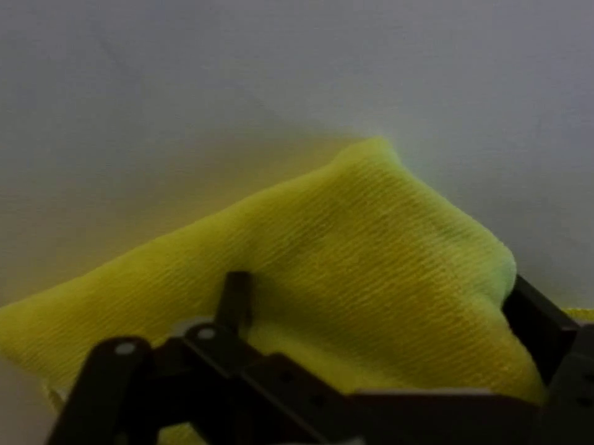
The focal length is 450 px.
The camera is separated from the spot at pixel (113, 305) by 0.160 m.
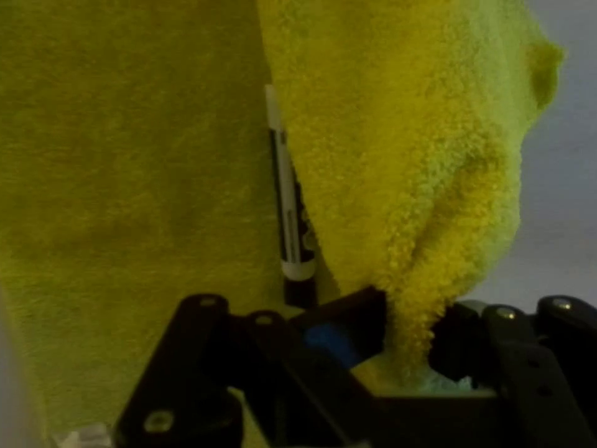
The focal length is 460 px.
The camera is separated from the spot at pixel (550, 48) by 0.198 m.
